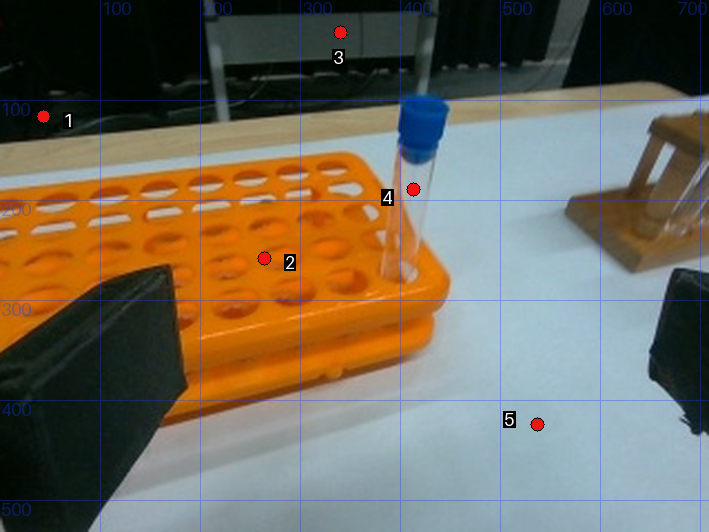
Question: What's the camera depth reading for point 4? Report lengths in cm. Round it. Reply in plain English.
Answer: About 18 centimeters.

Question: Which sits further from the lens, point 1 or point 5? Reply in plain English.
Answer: Point 1 is the farther one.

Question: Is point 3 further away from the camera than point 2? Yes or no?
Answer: Yes.

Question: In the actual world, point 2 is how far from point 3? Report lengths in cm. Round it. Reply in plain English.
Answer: I get 169 centimeters.

